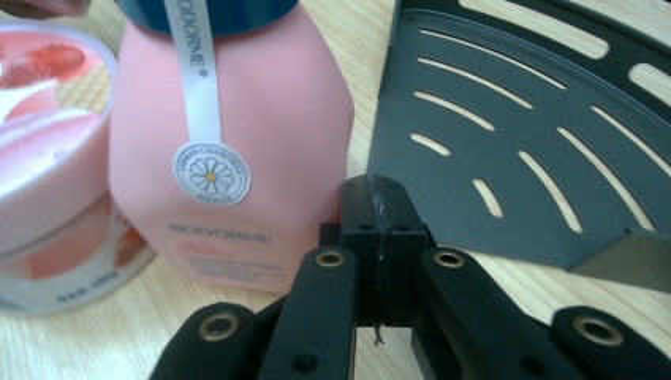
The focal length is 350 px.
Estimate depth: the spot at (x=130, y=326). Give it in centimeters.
roughly 13.7 cm
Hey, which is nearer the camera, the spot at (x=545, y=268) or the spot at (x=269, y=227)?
the spot at (x=269, y=227)
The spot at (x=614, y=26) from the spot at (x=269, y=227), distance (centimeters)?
roughly 27.4 cm
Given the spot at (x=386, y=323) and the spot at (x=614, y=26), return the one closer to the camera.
the spot at (x=386, y=323)
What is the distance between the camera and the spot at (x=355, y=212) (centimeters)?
roughly 8.5 cm
